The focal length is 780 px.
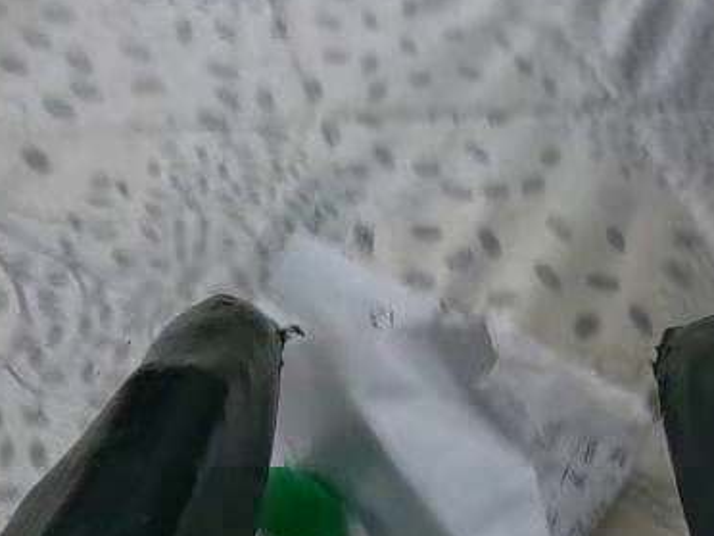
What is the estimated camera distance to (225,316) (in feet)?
0.312

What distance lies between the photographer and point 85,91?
0.672ft

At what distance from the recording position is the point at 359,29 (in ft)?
0.798

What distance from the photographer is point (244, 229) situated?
186mm

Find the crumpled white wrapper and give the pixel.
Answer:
[438, 467]

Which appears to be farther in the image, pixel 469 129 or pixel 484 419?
pixel 469 129

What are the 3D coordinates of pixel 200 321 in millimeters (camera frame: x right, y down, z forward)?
(-18, 6, 92)

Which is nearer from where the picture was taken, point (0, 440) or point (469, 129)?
point (0, 440)

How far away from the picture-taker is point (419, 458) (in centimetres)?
11.0

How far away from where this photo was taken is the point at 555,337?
183 millimetres

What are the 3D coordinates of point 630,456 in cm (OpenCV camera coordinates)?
(5.2, 3.6, 14.3)

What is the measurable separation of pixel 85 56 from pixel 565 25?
156mm

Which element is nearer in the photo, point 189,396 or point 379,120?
point 189,396

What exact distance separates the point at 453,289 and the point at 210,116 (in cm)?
7.8

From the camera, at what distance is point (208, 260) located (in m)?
0.179

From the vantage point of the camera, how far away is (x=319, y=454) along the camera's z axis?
124mm

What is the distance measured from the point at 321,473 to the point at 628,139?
0.525 feet

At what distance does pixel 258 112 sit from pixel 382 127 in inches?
1.33
